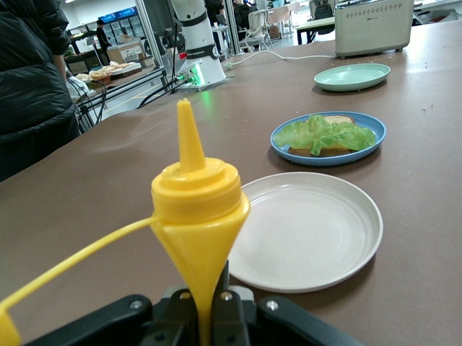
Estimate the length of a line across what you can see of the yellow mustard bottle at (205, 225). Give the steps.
Physical size ≈ 3.5 cm
Opposite edges: (155, 211), (236, 235)
Size in pixels = sqrt((236 - 155)^2 + (235 - 211)^2) = 84 px
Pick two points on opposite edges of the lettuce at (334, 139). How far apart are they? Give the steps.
Physical size ≈ 14.4 cm
Opposite edges: (283, 127), (367, 147)
Size in pixels = sqrt((367 - 283)^2 + (147 - 127)^2) = 86 px
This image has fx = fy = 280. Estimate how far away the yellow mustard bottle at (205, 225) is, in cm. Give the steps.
Depth = focal length * physical size / size in pixels = 280 * 3.5 / 84 = 11.7 cm
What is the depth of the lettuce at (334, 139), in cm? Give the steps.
Depth = focal length * physical size / size in pixels = 280 * 14.4 / 86 = 46.9 cm
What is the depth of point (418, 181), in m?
0.377
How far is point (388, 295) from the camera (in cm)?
25.1
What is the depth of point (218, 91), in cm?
101.8
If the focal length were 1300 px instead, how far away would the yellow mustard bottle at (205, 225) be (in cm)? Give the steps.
Depth = focal length * physical size / size in pixels = 1300 * 3.5 / 84 = 54.2 cm
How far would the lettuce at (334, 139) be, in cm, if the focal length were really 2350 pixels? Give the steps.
Depth = focal length * physical size / size in pixels = 2350 * 14.4 / 86 = 393.5 cm
